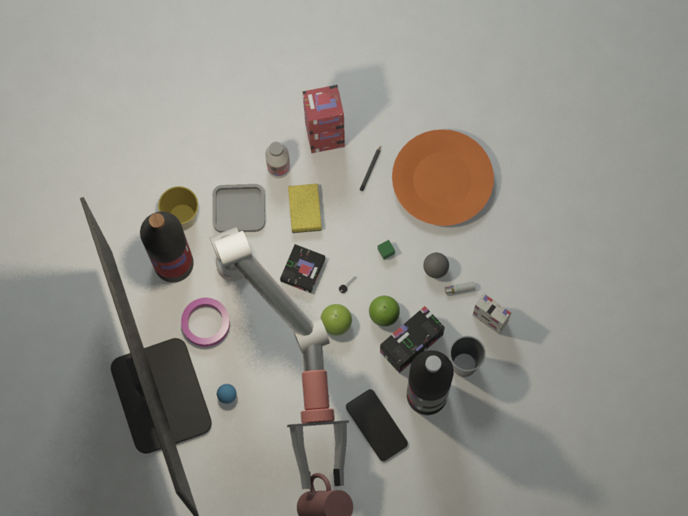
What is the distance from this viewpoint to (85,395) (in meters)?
3.441

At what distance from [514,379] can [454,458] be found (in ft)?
0.701

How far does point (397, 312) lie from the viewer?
343.6cm

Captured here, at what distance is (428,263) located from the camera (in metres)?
3.464

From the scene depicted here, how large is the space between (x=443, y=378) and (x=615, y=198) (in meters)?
0.661

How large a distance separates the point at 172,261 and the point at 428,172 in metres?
0.617

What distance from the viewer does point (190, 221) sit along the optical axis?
11.429ft

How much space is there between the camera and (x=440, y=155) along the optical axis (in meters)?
3.582

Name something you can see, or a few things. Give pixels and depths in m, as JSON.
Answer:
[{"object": "mug", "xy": [325, 501], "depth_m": 3.161}, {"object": "bottle", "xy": [277, 160], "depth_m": 3.480}]

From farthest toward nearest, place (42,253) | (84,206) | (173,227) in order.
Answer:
(42,253) > (173,227) > (84,206)

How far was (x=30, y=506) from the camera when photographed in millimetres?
3376

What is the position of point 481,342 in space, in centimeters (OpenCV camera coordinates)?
(29.7, 18.1, 346.6)

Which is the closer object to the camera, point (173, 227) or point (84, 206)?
point (84, 206)

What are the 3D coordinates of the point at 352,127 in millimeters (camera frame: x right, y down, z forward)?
(20, -293, 3607)

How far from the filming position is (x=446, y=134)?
3.580 m

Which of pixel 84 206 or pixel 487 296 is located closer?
pixel 84 206

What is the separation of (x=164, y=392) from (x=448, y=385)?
0.634 metres

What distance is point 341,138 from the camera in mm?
3538
